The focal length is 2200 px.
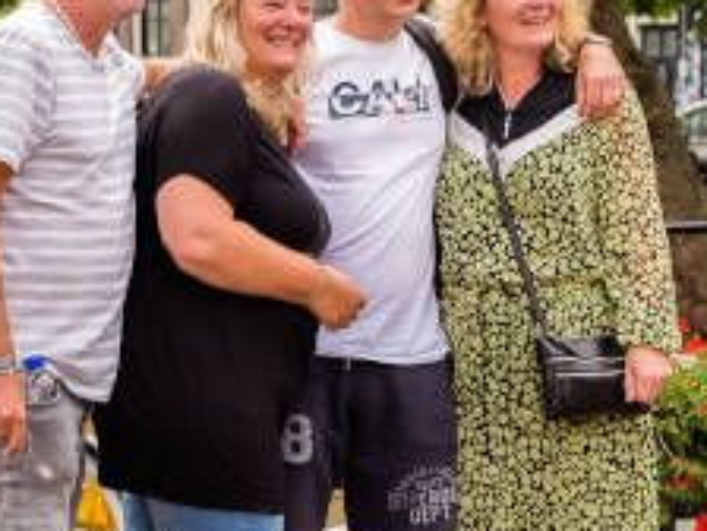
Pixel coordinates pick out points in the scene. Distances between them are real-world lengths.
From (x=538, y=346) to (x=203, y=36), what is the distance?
41.4 inches

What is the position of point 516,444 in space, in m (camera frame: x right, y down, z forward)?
(0.36, 0.40, 4.95)

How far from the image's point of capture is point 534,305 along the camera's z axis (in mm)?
4897

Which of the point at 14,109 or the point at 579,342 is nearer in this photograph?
the point at 14,109

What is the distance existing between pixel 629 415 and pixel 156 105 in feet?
4.50

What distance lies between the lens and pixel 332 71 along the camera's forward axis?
473 centimetres

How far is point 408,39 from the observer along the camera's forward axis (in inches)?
193

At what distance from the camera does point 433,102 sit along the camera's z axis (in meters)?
4.86

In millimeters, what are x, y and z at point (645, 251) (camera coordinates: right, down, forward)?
(654, -32, 4951)

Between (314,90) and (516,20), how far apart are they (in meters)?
0.51

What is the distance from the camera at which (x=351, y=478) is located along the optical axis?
4846 millimetres

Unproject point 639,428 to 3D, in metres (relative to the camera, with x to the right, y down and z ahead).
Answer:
(0.65, 0.37, 5.02)

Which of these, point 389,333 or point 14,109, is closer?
point 14,109

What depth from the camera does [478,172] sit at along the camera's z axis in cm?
492

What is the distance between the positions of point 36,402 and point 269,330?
49 centimetres

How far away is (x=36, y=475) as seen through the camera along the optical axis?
13.7ft

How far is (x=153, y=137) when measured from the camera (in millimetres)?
4305

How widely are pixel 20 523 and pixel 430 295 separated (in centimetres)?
113

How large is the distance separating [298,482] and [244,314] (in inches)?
20.2

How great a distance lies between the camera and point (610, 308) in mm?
4946
